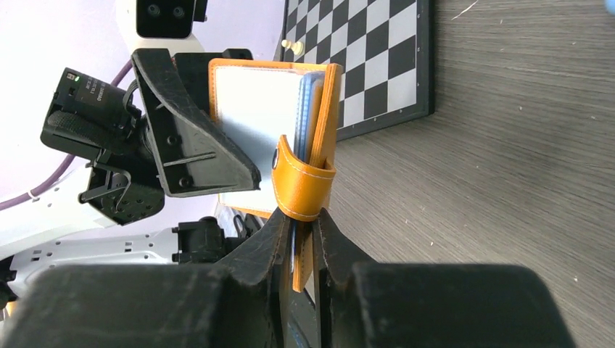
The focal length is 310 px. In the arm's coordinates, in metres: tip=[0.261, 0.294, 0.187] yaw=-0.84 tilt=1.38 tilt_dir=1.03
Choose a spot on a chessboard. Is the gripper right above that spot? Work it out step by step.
Chessboard: at (362, 51)
Where the gripper would land: (494, 238)
Gap right in the picture ≈ -0.093 m
Gap up in the picture ≈ 0.227 m
Picture right, in the arm's axes = (cos(yaw), sin(yaw)) = (cos(-0.84), sin(-0.84)) = (0.667, -0.745)
Picture up, in the arm's axes = (-sin(yaw), cos(yaw)) = (0.745, 0.667)
Move = gap right × picture right + gap up × picture up = -0.093 × (0.667, -0.745) + 0.227 × (0.745, 0.667) = (0.107, 0.221) m
Goal = tip + move = (0.261, 0.294) + (0.107, 0.221) = (0.368, 0.515) m
Length of the move = √(0.107² + 0.221²) = 0.246 m
Lined up (within 0.02 m)? 0.246 ≥ 0.02, so no
